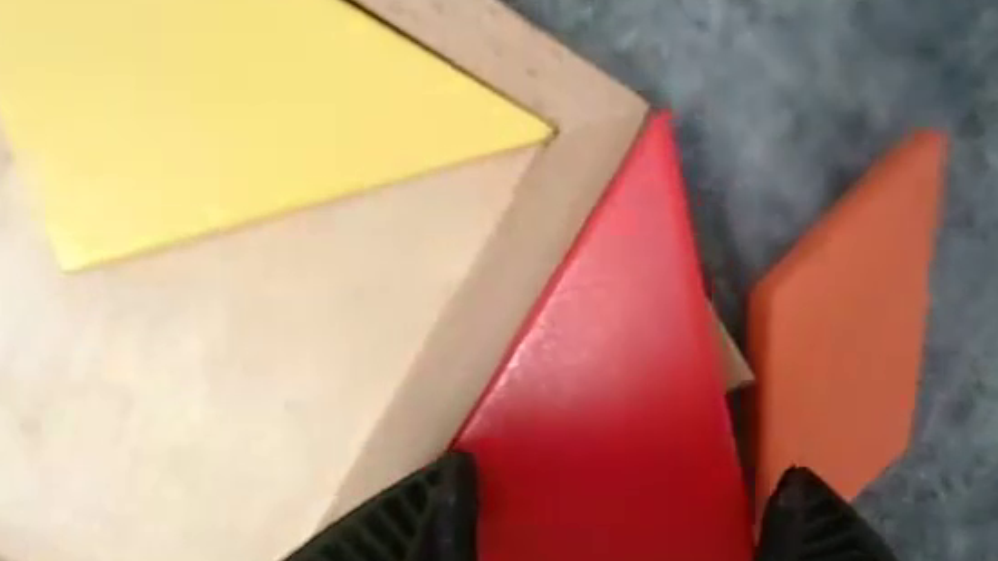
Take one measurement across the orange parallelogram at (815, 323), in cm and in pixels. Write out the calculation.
Real span ≈ 2.6 cm
Endpoints: (749, 315), (925, 337)
Span in the image = sqrt((925 - 749)^2 + (337 - 315)^2) = 177 px
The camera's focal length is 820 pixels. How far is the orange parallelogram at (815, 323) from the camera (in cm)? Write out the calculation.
Depth = focal length * real span / span in the image = 820 * 2.6 / 177 = 12.0 cm
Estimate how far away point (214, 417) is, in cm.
12.4
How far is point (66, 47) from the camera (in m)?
0.107
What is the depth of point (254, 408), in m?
0.124
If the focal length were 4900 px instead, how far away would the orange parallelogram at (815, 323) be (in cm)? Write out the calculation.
Depth = focal length * real span / span in the image = 4900 * 2.6 / 177 = 72.0 cm
